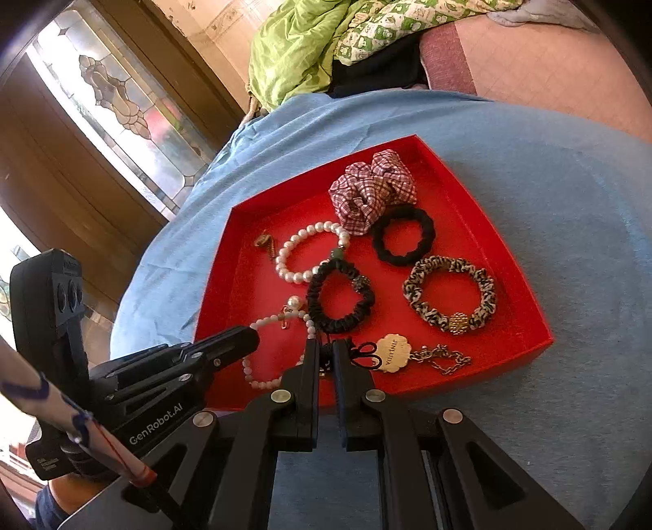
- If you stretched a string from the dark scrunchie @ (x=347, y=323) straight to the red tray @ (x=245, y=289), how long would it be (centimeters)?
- Close to 12.2cm.
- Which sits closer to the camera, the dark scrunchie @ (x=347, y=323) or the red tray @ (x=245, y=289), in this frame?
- The dark scrunchie is closest.
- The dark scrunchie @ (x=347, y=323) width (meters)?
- 0.048m wide.
